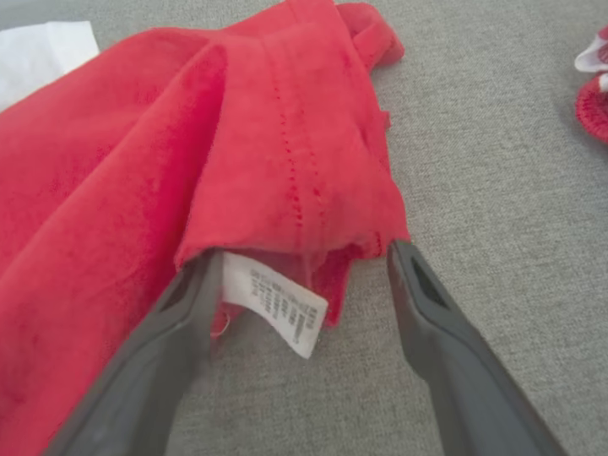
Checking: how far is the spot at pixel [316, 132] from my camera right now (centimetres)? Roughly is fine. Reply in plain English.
The range from the camera to the spot at pixel [316, 132] is 12 centimetres.
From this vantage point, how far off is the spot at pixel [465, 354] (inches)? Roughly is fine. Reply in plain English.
In camera coordinates, the spot at pixel [465, 354] has a depth of 3 inches.
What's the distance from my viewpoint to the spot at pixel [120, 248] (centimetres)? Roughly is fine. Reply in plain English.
From the viewpoint of this photo, the spot at pixel [120, 248] is 12 centimetres away.
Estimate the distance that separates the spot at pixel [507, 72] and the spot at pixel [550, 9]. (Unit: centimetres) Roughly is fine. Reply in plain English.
The distance of the spot at pixel [507, 72] from the spot at pixel [550, 9] is about 5 centimetres.
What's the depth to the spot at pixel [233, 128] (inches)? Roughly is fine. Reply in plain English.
The spot at pixel [233, 128] has a depth from the camera of 5 inches.
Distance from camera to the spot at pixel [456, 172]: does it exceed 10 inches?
No
